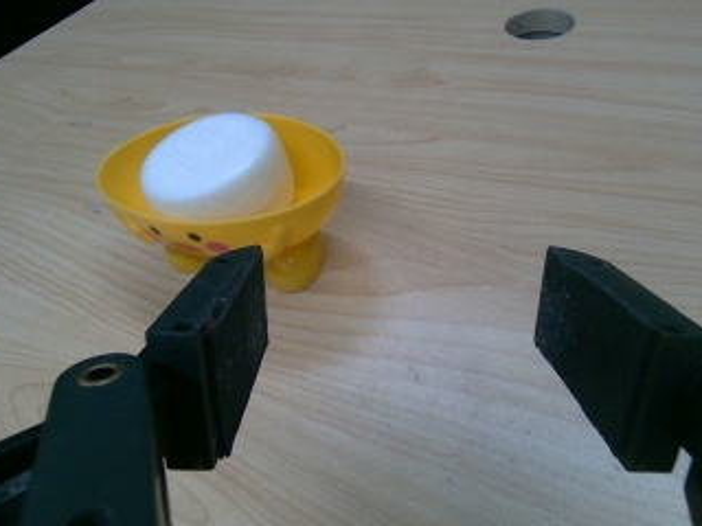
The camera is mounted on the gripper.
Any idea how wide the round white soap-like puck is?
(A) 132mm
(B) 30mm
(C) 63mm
C

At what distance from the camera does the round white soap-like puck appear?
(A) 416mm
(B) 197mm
B

